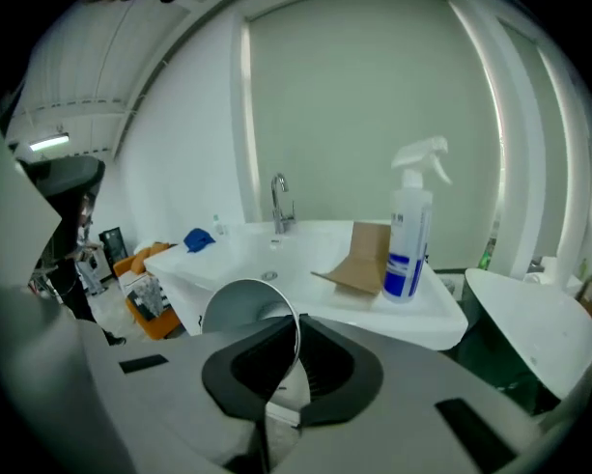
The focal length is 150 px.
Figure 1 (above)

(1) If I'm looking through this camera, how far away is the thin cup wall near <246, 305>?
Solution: 4.7 inches
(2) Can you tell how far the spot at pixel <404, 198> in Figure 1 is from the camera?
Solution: 7.0 inches
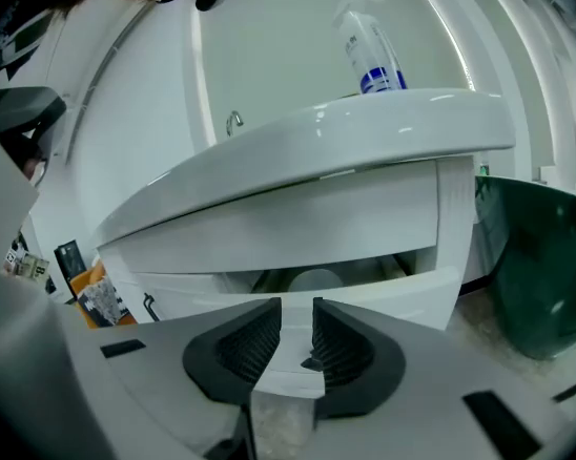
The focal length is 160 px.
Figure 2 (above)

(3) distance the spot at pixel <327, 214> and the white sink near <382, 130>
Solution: 3.5 inches
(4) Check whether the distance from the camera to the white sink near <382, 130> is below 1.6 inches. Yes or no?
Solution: no
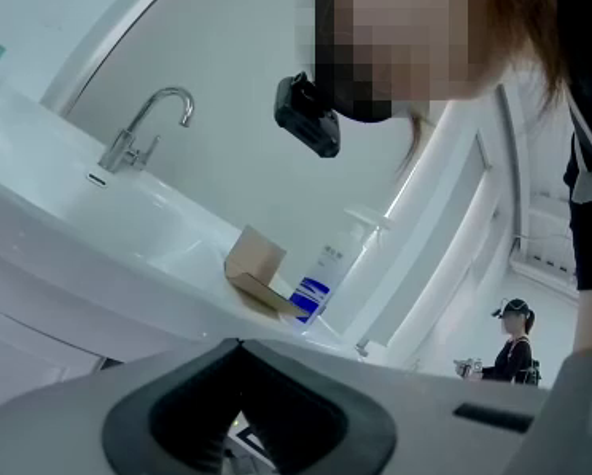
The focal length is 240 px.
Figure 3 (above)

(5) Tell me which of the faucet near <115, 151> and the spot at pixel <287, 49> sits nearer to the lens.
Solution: the faucet near <115, 151>
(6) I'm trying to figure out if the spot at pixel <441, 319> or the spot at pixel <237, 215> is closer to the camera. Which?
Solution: the spot at pixel <237, 215>
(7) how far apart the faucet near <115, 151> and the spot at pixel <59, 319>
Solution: 17.4 inches
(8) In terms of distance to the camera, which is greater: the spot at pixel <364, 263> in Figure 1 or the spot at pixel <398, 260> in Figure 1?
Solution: the spot at pixel <364, 263> in Figure 1
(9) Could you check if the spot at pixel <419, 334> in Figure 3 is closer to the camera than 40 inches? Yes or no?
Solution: no
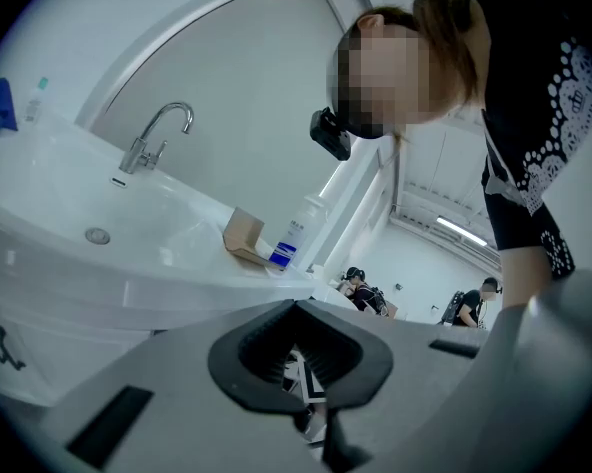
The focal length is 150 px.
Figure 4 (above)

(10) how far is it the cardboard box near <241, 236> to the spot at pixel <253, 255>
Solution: 6.5 inches
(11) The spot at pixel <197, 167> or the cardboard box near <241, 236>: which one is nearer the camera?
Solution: the cardboard box near <241, 236>
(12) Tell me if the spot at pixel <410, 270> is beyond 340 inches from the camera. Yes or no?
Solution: no
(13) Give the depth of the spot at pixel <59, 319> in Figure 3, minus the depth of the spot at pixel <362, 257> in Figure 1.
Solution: -8.4 inches
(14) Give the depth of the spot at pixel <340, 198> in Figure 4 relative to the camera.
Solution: 56.4 inches
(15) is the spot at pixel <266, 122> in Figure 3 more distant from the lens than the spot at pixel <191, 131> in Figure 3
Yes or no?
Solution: yes
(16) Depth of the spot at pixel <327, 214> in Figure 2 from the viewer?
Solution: 6.1 inches
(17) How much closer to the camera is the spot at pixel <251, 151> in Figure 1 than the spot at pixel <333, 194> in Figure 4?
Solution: 24.0 inches
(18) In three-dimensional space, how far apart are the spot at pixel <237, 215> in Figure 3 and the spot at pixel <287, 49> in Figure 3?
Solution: 28.0 inches
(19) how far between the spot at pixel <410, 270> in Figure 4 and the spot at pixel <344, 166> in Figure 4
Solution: 145.1 inches
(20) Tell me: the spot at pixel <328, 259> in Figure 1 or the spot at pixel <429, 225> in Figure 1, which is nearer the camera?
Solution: the spot at pixel <429, 225> in Figure 1
